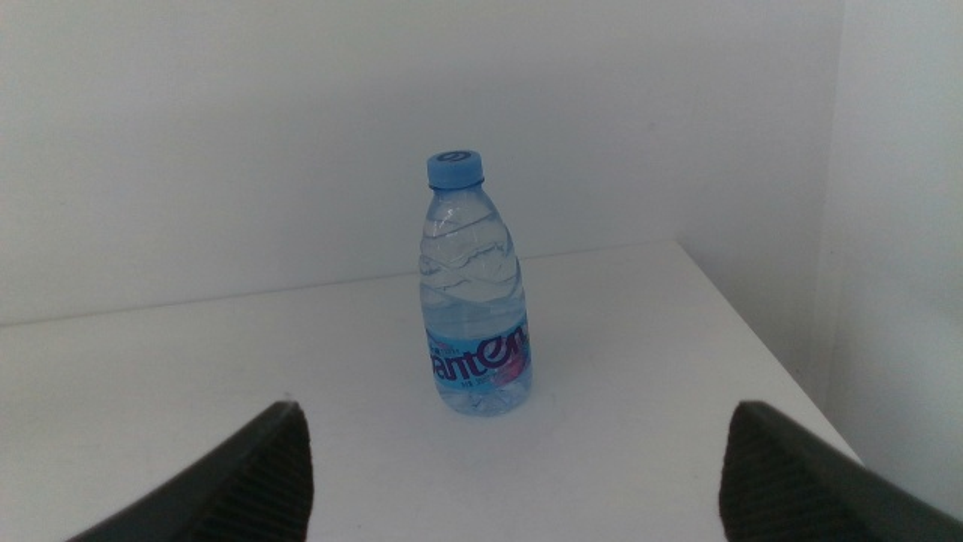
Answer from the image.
Actual length of the bottle at column 473, row 292, please.
around 0.167 meters
How broad is the bottle at column 473, row 292?
around 0.061 meters
How wide do my fingers need to spread to hold the blue cap at column 456, row 173?
around 0.030 meters
